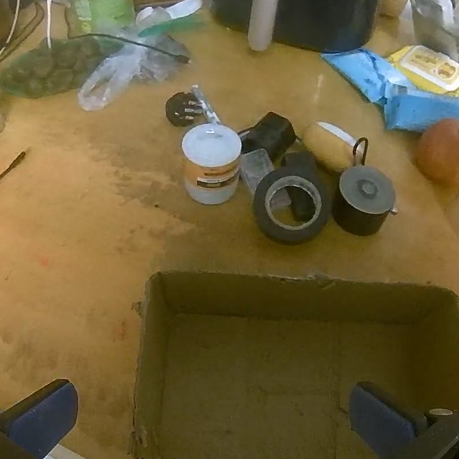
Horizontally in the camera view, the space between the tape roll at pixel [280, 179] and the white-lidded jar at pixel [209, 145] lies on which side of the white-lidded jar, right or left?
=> Right
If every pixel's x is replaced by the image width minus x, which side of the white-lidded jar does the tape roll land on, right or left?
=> Left
